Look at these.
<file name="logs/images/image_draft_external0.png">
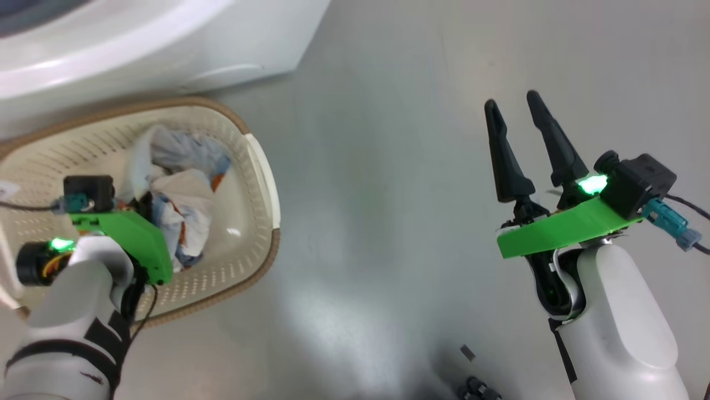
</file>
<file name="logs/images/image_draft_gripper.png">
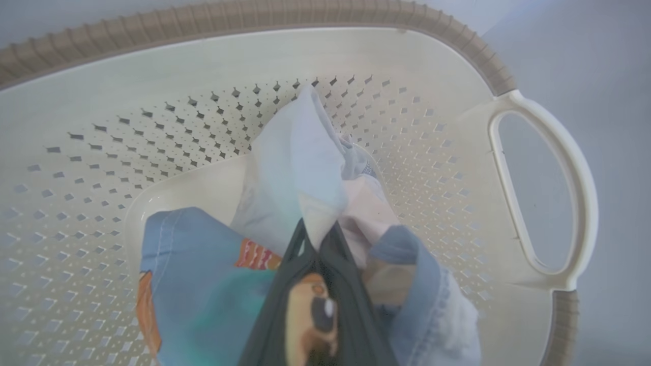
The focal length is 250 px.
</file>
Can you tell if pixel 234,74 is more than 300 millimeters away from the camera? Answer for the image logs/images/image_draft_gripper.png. no
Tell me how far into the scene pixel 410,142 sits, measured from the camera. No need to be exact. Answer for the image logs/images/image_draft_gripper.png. around 191 millimeters
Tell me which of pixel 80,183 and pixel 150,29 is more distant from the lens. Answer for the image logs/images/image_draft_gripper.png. pixel 80,183
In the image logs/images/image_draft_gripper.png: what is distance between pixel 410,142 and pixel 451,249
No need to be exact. around 87 millimeters
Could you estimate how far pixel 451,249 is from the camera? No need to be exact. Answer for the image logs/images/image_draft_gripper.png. around 186 millimeters
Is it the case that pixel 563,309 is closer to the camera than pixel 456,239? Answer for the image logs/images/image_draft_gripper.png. yes
